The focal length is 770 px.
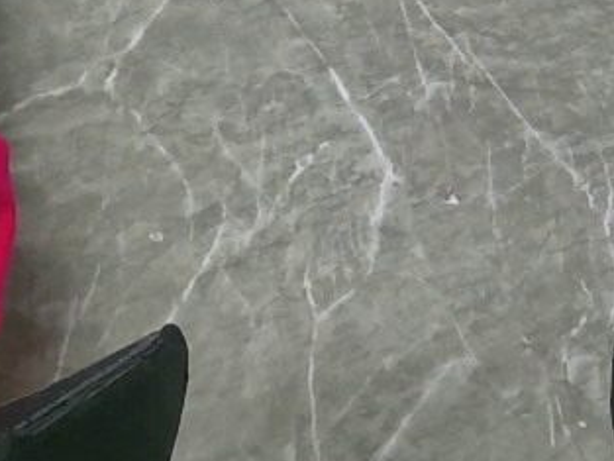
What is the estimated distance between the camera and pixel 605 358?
1.390 ft

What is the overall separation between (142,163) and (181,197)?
3.3cm

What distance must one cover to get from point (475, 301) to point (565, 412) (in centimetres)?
8.1

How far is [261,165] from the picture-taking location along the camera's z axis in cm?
47.8

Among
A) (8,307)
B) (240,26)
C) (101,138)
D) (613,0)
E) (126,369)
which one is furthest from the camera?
(613,0)

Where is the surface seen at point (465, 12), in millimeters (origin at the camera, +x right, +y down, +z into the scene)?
(121, -165, 578)

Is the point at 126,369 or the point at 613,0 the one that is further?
the point at 613,0

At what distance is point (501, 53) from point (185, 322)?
12.10 inches

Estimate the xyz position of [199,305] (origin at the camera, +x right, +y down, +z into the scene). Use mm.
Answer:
(-56, 40, 422)

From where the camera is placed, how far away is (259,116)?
499 mm

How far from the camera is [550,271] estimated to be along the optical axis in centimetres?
45.4

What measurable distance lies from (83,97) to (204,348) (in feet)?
0.605

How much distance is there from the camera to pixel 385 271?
1.455 feet

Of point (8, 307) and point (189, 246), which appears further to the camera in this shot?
point (189, 246)

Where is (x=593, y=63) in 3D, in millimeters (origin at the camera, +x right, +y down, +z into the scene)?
(217, -128, 564)

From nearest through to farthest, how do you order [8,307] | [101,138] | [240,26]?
[8,307]
[101,138]
[240,26]

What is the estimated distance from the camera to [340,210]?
1.526 ft

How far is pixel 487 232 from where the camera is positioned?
0.466 metres

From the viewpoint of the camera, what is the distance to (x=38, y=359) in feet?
1.306

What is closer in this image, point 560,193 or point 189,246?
point 189,246

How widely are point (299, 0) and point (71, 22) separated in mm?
152

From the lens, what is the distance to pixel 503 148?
0.506 metres

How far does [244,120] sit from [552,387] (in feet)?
0.817
